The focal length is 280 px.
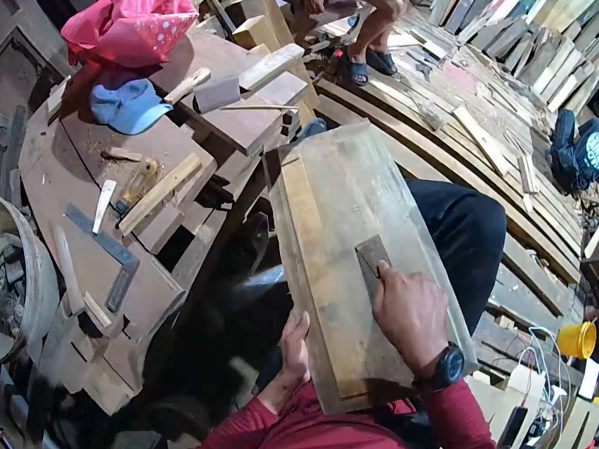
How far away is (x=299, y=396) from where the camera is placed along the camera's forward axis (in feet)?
1.344

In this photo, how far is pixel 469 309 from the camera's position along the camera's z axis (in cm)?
40.0

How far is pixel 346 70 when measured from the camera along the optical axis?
138.3cm

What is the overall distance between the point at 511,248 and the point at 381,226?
146.6cm

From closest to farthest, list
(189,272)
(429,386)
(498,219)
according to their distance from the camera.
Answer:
(429,386) < (498,219) < (189,272)

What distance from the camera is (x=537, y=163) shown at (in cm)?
165.4

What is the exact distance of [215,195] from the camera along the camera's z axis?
66.8cm

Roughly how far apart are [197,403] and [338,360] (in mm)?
740

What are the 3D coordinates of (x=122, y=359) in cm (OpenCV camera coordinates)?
(-46.0, 33.2, 52.9)

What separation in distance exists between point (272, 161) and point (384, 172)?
27.3cm

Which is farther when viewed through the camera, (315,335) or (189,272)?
(189,272)

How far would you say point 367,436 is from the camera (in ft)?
0.935

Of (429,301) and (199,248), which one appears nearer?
(429,301)

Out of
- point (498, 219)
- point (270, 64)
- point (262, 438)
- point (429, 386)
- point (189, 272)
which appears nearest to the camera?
point (429, 386)

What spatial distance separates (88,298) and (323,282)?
460 millimetres

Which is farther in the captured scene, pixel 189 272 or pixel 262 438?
pixel 189 272

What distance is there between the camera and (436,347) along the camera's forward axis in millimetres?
261

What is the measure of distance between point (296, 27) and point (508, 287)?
190.6 cm

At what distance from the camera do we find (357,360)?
1.302 ft

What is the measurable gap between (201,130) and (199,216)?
0.760 ft

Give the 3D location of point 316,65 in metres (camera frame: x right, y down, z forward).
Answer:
(0.086, -1.030, 1.560)

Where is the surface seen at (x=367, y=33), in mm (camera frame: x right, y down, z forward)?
(322, -987, 1126)

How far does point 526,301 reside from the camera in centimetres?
129.0
